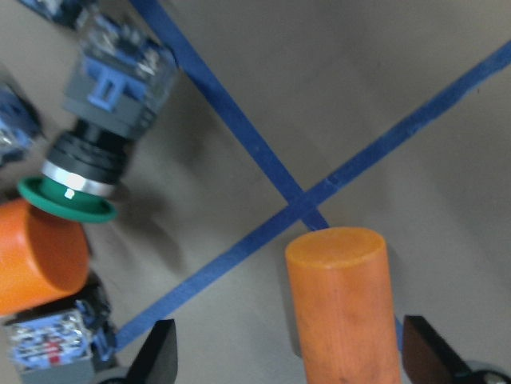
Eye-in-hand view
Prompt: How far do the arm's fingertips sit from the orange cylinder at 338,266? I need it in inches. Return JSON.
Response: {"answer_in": 1.4}

